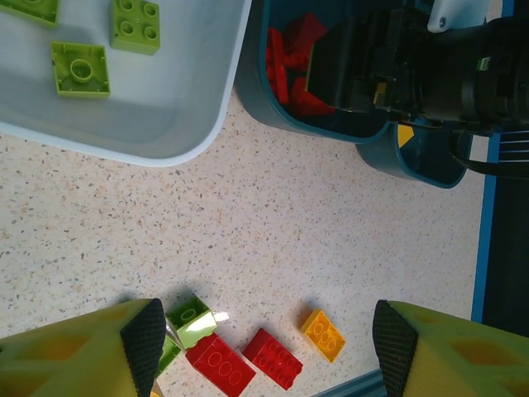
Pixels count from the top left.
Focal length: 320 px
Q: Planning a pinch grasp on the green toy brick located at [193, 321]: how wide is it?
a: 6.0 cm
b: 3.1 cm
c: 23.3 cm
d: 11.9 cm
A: b
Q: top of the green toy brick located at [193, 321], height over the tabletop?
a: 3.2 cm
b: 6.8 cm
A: a
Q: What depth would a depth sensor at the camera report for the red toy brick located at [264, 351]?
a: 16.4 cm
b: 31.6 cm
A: b
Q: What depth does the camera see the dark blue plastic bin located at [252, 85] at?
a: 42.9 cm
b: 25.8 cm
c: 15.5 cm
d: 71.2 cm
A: b
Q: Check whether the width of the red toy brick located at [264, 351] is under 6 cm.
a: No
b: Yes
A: b
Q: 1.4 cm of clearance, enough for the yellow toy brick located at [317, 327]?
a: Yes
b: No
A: b
